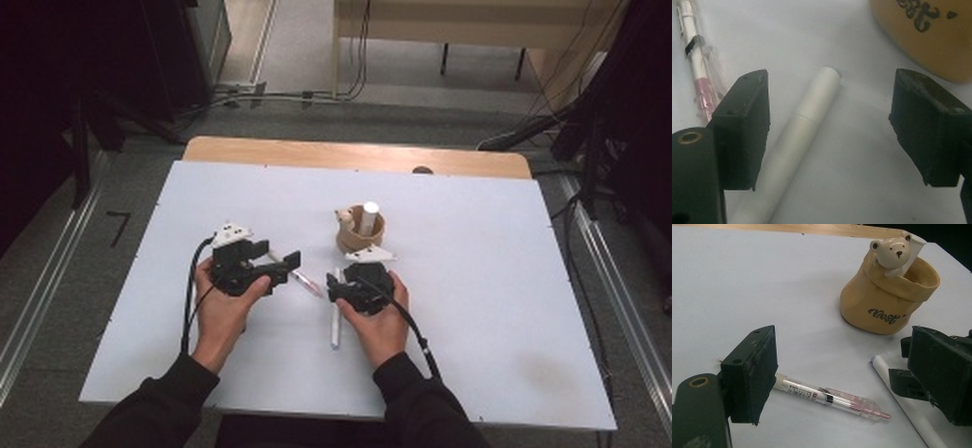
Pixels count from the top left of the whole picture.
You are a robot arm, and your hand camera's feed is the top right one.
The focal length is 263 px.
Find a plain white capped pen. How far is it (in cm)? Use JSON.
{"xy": [799, 146], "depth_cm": 10.8}
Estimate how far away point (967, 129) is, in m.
0.070
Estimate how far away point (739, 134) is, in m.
0.069
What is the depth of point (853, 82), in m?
0.127
